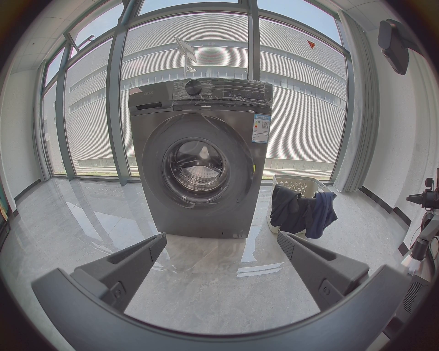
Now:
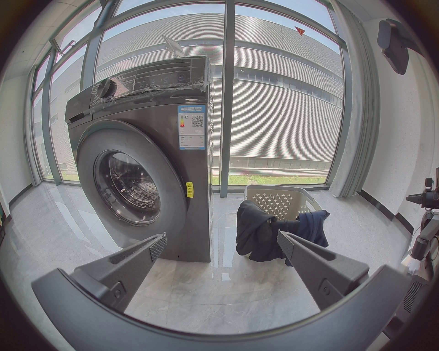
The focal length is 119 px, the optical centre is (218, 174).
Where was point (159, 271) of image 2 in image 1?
[203, 249]
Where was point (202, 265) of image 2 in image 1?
[240, 240]
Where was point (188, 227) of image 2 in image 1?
[242, 202]
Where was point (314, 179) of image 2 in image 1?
[319, 176]
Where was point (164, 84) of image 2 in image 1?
[247, 98]
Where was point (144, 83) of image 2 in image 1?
[232, 93]
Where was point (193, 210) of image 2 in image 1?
[250, 186]
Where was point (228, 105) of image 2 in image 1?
hidden
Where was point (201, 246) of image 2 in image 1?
[246, 220]
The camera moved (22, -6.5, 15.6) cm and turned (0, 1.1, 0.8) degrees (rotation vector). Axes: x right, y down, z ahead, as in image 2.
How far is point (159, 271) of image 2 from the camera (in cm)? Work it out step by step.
In image 1: (203, 249)
Lens distortion: too large to triangulate
Depth by eye ≈ 48.0 cm
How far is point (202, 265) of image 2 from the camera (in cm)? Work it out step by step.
In image 1: (240, 240)
Lens distortion: too large to triangulate
Depth by eye ≈ 54.5 cm
